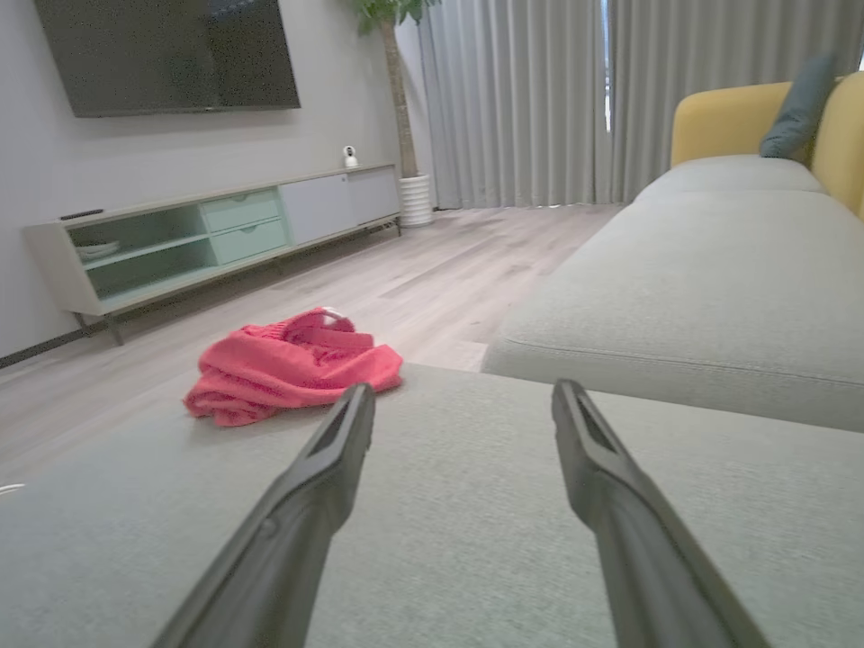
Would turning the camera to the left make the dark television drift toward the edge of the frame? no
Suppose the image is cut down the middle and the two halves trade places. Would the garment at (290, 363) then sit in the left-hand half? no
